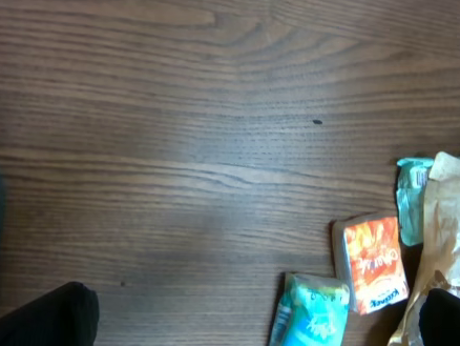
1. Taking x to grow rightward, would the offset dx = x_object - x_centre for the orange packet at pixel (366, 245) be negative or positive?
Positive.
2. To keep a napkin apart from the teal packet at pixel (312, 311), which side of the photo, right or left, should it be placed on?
Left.
